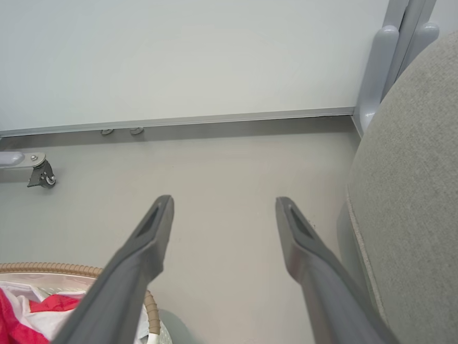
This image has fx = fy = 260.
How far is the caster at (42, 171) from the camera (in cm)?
61.4
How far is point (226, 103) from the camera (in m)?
0.56
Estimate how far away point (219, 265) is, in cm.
42.9
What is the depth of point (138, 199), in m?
0.56
